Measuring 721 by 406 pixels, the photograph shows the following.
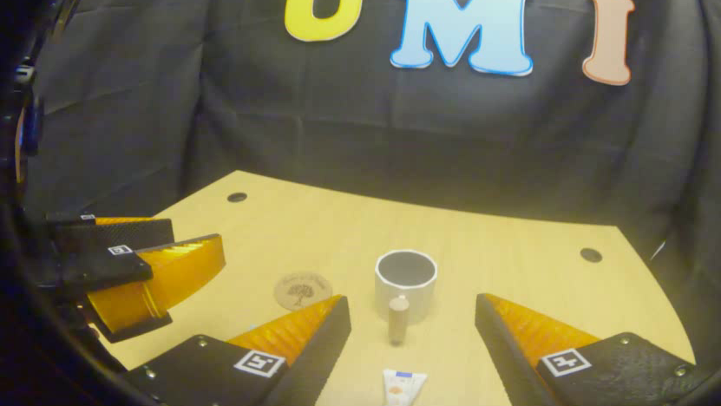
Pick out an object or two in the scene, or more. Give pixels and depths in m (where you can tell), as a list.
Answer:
- white cup (404, 283)
- coaster (303, 290): 0.410 m

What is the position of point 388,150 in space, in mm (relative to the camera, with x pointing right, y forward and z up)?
(71, 718, 155)

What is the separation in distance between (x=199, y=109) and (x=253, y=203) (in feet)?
2.159

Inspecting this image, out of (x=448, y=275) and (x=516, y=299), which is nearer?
(x=516, y=299)

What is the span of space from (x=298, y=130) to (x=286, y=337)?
78.8 cm

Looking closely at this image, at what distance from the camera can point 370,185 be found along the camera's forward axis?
78.3cm

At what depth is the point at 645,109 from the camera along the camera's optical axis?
1.226ft

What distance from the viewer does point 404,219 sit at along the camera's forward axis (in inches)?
23.58

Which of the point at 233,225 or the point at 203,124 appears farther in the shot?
the point at 203,124

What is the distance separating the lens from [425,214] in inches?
24.25

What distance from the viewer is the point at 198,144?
1.030m

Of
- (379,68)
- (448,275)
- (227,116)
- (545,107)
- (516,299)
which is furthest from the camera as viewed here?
(227,116)

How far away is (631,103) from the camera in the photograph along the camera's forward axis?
0.389 meters

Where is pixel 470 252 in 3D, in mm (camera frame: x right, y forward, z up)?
(198, 481, -108)

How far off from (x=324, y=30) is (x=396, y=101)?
0.344 meters

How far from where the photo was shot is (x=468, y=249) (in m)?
0.489

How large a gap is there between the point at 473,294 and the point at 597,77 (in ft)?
1.997

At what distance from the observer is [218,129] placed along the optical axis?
943 millimetres
